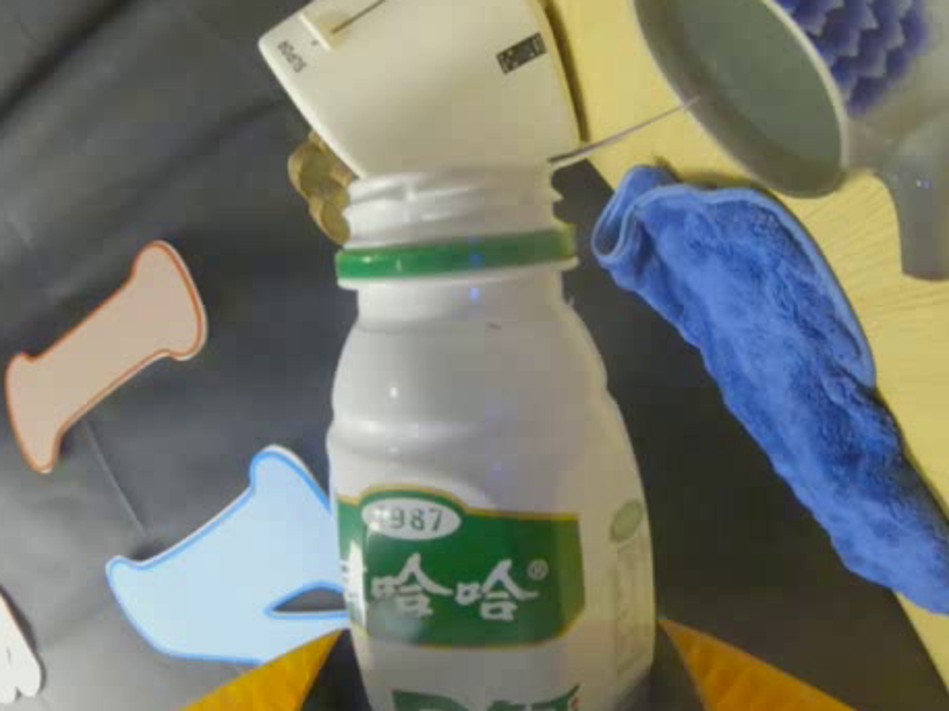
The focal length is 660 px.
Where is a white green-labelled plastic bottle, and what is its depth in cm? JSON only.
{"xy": [479, 448], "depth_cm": 9.3}
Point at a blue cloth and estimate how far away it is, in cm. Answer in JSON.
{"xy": [701, 247], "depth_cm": 37.1}
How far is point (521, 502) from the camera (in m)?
0.093
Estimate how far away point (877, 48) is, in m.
0.083
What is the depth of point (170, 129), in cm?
61.7
